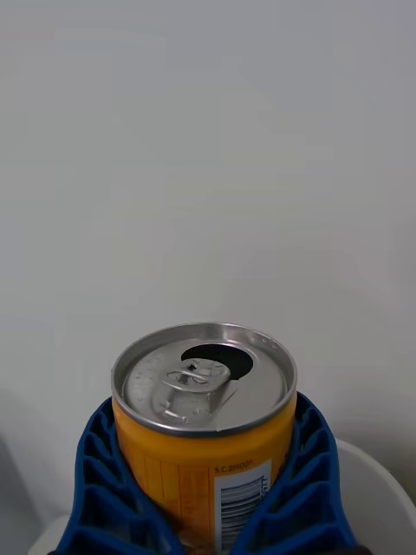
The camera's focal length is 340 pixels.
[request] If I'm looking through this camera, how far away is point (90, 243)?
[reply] approximately 34.7 centimetres
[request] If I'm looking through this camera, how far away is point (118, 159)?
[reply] approximately 30.4 centimetres
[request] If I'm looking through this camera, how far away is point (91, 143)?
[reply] approximately 30.7 centimetres
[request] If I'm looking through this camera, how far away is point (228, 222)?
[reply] approximately 28.8 centimetres
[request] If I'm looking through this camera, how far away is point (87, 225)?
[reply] approximately 34.1 centimetres
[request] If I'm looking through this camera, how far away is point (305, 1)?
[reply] approximately 21.5 centimetres
